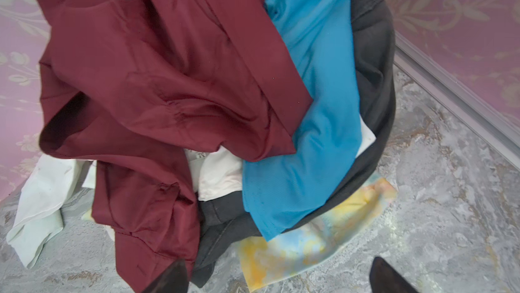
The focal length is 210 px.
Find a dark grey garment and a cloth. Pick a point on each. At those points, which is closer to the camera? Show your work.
Dark grey garment: at (228, 225), depth ≈ 21.5 cm
Cloth: at (159, 78), depth ≈ 17.6 cm
Comparison: 17.6 < 21.5
Answer: cloth
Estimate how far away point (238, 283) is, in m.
0.26
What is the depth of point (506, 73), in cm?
23.0
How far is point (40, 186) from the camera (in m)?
0.38
